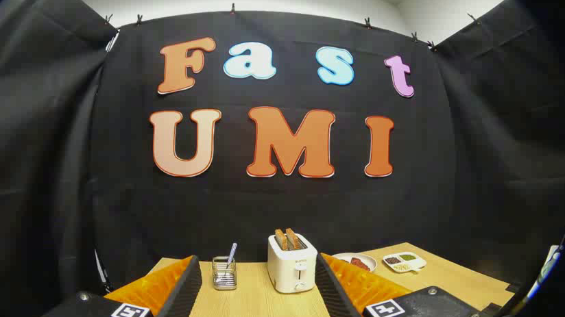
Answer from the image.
Estimate the camera's range to point [339, 227]. In m, please. ~0.910 metres
Is point [395, 242] set back farther from the camera than point [178, 115]? Yep
Point [153, 56]: how much farther than point [214, 268] (m)? ~0.243 metres
Estimate depth: point [188, 40]. In m, please. ~0.853 metres
